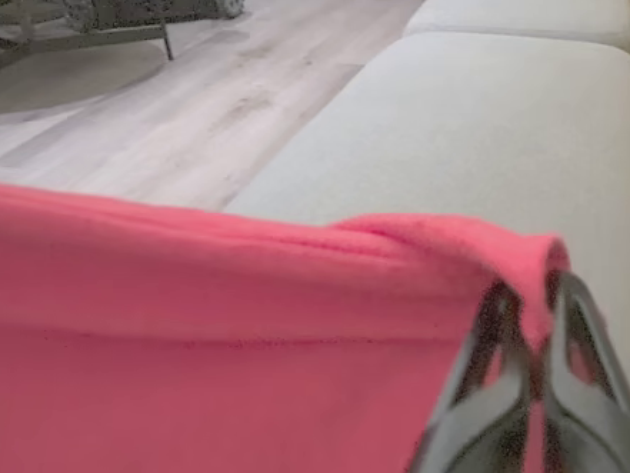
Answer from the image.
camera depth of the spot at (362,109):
1137 mm
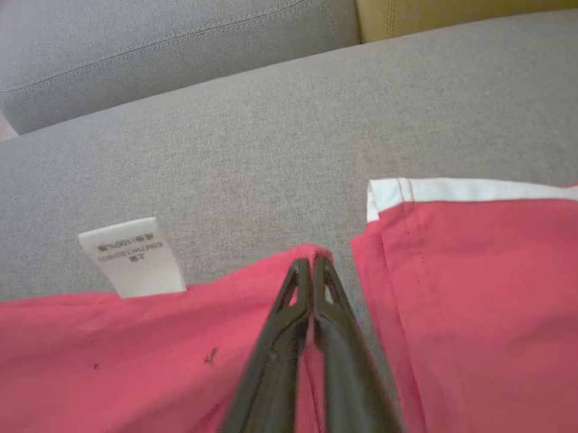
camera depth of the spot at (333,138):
217 mm
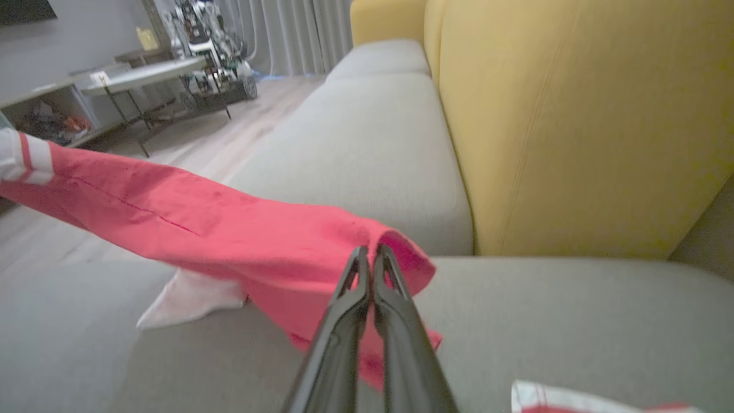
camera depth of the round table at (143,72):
1740 mm
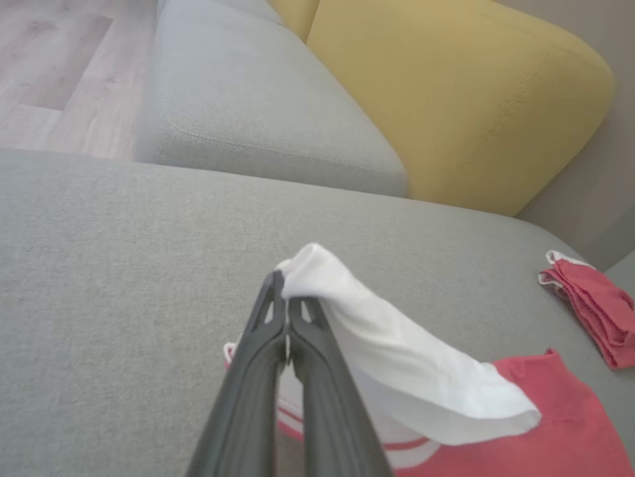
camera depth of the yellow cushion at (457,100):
711 mm
